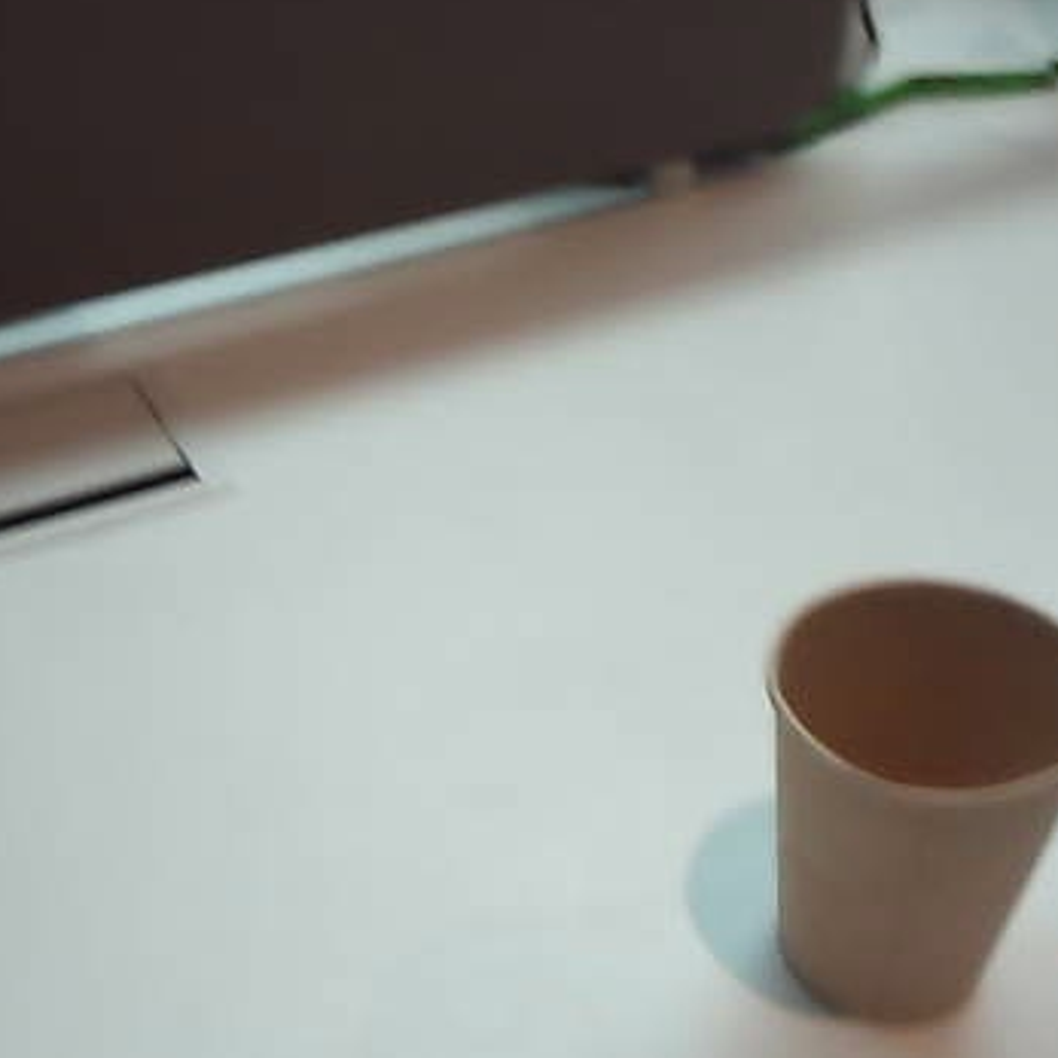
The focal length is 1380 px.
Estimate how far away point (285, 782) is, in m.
0.425
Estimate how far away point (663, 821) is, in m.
0.407
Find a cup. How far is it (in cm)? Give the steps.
Pixel: (946, 714)
Edges: (794, 970), (992, 596)
Apparent size = sqrt((992 - 794)^2 + (970 - 596)^2) = 423 px
Actual size: about 10.6 cm
Distance from the camera = focal length * actual size / apparent size = 1380 * 10.6 / 423 = 34.6 cm
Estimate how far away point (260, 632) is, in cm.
48.1
